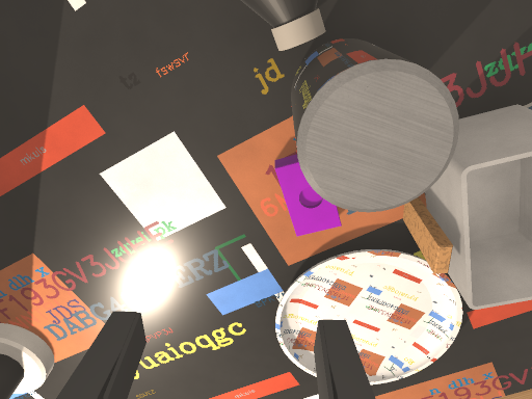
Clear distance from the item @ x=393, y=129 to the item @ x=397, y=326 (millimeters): 91 millimeters
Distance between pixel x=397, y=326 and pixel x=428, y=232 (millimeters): 152 millimeters
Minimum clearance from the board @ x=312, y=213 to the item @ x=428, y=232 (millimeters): 53 millimeters
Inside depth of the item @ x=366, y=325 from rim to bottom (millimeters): 13 millimeters
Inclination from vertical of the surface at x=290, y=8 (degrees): 58 deg
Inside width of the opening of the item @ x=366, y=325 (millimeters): 164 millimeters
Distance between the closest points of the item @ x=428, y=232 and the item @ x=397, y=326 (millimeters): 23 millimeters
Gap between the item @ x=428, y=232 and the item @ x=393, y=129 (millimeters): 63 millimeters
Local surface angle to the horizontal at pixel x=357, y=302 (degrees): 0 deg
